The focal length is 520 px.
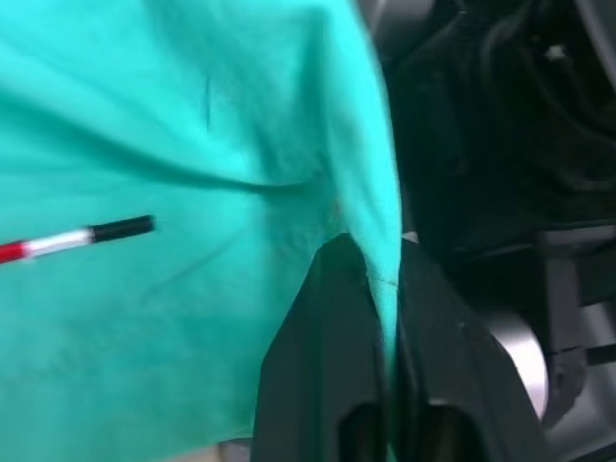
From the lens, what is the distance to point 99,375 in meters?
0.113

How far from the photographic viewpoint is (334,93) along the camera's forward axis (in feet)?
0.252

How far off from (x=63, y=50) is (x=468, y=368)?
0.113 meters

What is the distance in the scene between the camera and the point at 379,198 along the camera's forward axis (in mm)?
76

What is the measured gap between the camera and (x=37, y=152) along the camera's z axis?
12.3 cm

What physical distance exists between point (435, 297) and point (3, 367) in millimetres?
98

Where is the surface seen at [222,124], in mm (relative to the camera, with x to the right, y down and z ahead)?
(-19, -24, 114)

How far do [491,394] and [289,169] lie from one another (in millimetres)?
63

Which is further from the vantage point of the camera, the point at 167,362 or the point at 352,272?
the point at 167,362

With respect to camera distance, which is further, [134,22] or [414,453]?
[134,22]

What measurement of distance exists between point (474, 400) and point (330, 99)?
4.6 cm

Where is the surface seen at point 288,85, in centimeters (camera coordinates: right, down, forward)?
(-0.4, -2.8, 9.8)

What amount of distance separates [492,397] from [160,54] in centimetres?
9.7

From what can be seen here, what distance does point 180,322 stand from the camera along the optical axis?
0.368 ft

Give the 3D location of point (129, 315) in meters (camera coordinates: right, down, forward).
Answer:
(-0.038, 0.018, 0.113)

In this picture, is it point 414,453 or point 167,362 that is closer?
point 414,453

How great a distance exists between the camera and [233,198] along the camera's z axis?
0.117 meters

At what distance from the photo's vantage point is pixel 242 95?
109mm

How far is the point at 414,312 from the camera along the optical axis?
7.0 cm

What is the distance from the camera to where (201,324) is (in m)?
0.112
